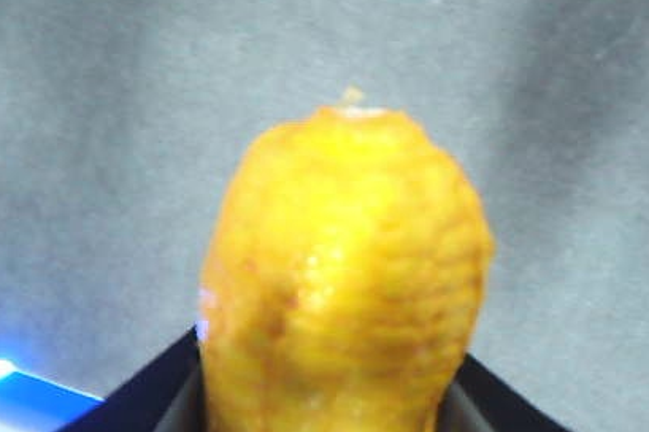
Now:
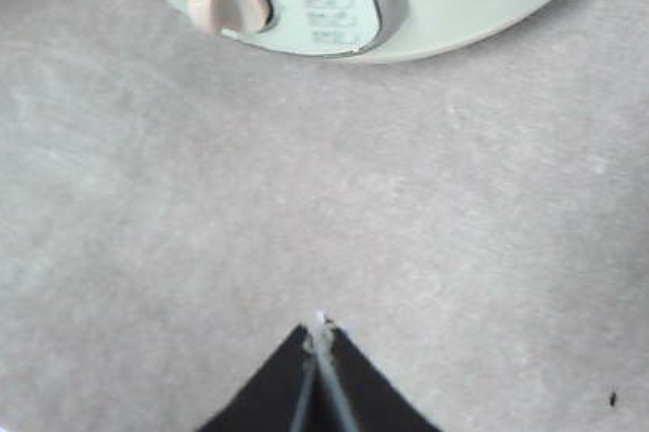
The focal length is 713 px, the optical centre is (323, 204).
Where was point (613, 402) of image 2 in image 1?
hidden
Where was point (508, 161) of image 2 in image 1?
[346, 2]
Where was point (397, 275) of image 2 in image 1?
[253, 135]
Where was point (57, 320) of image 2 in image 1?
out of view
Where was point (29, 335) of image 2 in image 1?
out of view
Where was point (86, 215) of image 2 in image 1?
out of view
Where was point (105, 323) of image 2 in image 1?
out of view
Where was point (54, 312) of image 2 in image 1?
out of view
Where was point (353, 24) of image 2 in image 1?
out of view
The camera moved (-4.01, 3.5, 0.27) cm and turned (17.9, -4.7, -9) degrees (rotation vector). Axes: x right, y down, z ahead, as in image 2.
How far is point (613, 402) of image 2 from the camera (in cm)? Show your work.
Same point in image 1: hidden, so can't triangulate
Depth by eye: about 28.7 cm
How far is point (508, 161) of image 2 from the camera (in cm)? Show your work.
Same point in image 1: (346, 2)
Lens distortion: small
With the camera's turn undone = (346, 2) rotated by (-17.9, 4.7, 9) degrees = (416, 239)
Disparity in x = 416 - 508 = -92 px
Pixels from centre = 416 - 323 = 93 px
Depth = (focal length * move right - pixels from centre * move ahead) / disparity = (713 * (-4.01) - 93 * 0.27) / (-92) = (-2859.13 - 25.11) / (-92) = -2884.24 / (-92) = 31.4 cm
